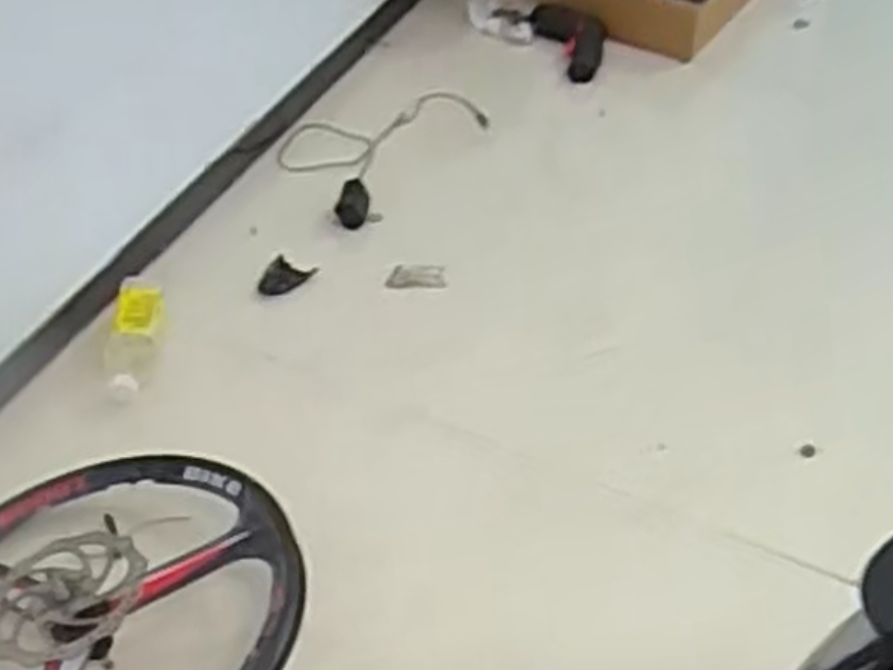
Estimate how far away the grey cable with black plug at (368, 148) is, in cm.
166.9
